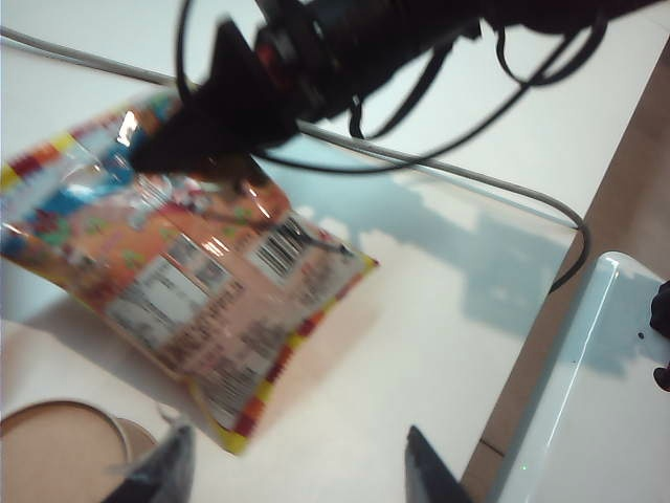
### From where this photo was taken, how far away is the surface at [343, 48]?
0.223m, roughly.

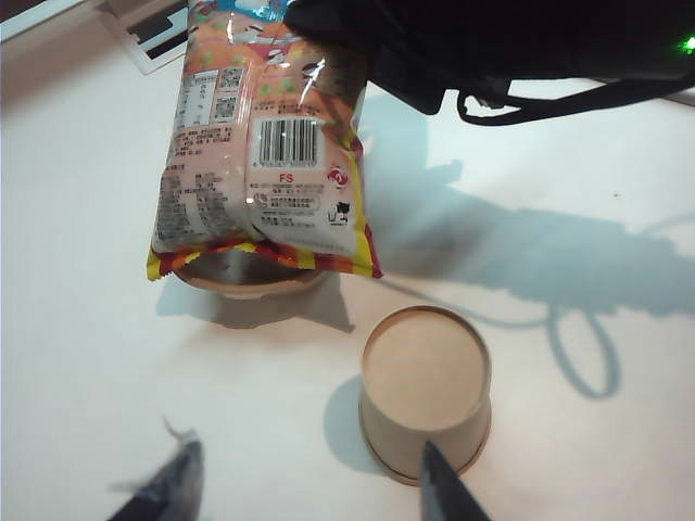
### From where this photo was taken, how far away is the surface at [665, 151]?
0.350m, roughly.

